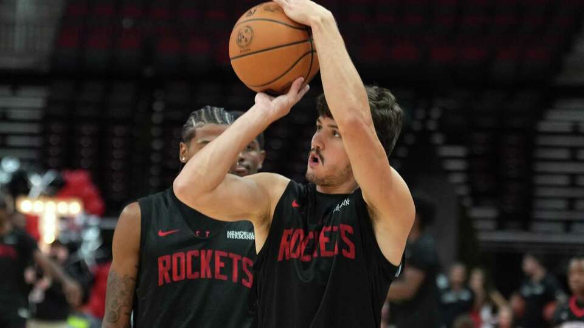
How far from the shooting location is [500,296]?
30.7 metres

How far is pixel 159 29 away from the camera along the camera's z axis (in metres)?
37.0

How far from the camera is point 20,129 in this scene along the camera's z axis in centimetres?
3603

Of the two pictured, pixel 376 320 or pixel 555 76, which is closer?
pixel 376 320

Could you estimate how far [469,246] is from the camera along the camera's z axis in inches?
1246

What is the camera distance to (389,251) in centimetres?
596

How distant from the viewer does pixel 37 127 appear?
3600 centimetres

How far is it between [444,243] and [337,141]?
2591 centimetres

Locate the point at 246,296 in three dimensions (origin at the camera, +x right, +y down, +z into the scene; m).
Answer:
(-0.17, 0.50, 7.37)

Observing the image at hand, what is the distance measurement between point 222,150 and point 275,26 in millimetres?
462

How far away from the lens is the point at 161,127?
1364 inches

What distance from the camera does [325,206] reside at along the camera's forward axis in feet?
20.1

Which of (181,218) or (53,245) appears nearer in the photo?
(181,218)

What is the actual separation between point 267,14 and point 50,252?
48.8 feet

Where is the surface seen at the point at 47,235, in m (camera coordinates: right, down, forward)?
(-3.59, 1.06, 29.05)

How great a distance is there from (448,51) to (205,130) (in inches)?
1126

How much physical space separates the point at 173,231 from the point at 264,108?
66.3 inches

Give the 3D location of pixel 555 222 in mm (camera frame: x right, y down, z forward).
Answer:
(4387, 977, 32906)

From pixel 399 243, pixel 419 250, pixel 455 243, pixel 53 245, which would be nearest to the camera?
pixel 399 243

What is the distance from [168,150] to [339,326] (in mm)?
28291

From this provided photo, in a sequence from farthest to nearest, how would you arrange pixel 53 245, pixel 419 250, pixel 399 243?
pixel 53 245 → pixel 419 250 → pixel 399 243

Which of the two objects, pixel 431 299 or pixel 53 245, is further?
pixel 53 245

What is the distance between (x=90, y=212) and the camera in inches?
1214
